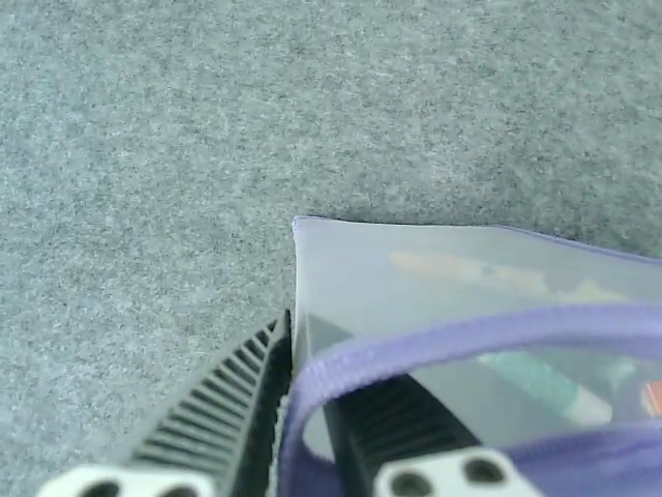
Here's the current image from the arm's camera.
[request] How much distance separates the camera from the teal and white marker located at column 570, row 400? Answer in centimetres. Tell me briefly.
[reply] 24.6 cm, roughly.
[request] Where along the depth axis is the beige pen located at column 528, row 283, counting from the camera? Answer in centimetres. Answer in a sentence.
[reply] It's 26.2 cm away.
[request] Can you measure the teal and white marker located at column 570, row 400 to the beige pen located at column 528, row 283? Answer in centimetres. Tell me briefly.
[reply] Looks like 6.4 cm.
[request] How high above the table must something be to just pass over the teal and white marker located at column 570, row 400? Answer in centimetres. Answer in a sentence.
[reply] Its top is 2.7 cm up.
